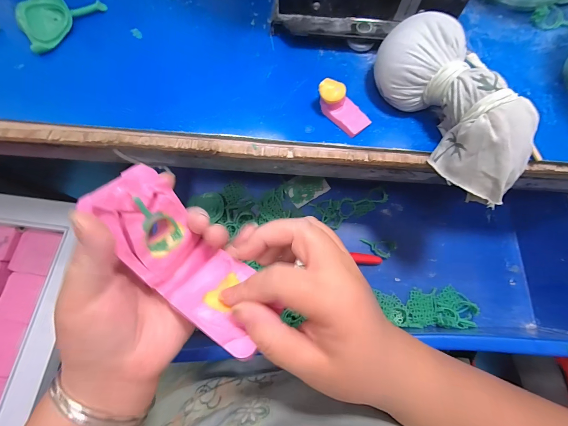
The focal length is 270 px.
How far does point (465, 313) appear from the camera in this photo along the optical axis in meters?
0.31

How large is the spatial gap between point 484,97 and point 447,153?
4.0 cm

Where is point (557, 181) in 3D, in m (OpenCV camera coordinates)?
(0.233, -0.027, 0.232)

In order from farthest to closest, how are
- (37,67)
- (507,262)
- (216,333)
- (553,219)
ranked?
1. (507,262)
2. (553,219)
3. (37,67)
4. (216,333)

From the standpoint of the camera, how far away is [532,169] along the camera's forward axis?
214mm

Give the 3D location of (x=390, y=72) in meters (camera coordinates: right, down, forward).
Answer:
(0.078, -0.102, 0.200)

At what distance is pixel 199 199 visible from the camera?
330mm

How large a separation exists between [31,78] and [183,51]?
0.13 m

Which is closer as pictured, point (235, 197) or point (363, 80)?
point (363, 80)

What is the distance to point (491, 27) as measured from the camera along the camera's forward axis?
0.25 metres

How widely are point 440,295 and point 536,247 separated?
0.12 meters

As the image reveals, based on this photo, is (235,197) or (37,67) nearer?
(37,67)

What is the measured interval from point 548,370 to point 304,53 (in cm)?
41.5

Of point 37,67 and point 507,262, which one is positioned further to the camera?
point 507,262

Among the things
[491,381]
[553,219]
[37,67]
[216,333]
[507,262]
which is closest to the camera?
[216,333]

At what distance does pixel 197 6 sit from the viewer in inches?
10.29

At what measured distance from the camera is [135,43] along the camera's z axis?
9.71 inches

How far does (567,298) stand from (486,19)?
278 millimetres

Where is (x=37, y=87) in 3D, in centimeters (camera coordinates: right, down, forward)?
(-21.6, -10.9, 23.9)

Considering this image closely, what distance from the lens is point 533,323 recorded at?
30.0 cm

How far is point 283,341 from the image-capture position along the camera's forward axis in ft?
0.48

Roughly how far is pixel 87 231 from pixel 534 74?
13.53 inches

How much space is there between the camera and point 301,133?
0.22 meters
